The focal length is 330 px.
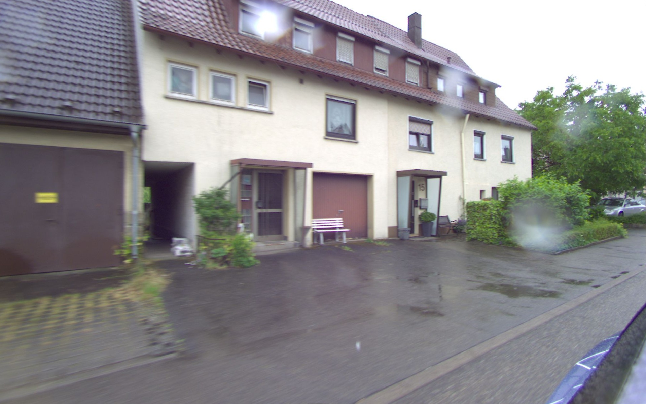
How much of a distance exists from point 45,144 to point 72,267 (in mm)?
2535

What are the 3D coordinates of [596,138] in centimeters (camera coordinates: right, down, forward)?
(1569, -322, 1888)

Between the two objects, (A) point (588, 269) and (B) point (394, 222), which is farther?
(B) point (394, 222)

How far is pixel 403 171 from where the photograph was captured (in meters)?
12.0

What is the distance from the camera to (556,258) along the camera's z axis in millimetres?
8565

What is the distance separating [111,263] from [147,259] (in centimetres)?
73

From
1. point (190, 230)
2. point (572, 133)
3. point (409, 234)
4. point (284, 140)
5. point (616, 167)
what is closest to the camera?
point (190, 230)

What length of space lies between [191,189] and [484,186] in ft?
40.7

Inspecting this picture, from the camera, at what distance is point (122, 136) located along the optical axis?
25.2 feet

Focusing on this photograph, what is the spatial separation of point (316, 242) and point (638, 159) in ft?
63.5

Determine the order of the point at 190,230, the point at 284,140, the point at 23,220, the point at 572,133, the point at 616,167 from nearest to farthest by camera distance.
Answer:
1. the point at 23,220
2. the point at 190,230
3. the point at 284,140
4. the point at 616,167
5. the point at 572,133

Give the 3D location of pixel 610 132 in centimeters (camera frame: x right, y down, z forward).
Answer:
(1570, -341, 1795)

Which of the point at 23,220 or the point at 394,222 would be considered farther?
the point at 394,222

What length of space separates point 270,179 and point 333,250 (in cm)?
271

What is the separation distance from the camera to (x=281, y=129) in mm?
9752

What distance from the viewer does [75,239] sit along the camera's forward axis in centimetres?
718

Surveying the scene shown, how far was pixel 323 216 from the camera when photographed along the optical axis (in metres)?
10.8

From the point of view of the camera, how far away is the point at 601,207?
20197mm

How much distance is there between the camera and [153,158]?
315 inches

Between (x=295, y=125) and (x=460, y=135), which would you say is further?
(x=460, y=135)

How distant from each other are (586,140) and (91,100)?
24.0 meters

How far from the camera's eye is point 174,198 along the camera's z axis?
11.0 m

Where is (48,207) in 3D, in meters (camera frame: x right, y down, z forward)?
(-5.63, 0.19, 6.96)
